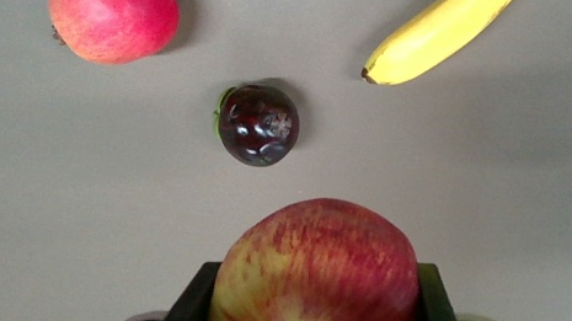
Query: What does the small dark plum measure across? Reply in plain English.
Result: About 5.9 centimeters across.
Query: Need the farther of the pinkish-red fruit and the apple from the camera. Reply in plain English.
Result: The pinkish-red fruit is further away.
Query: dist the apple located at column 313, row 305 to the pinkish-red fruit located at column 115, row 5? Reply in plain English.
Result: About 25.7 centimeters apart.
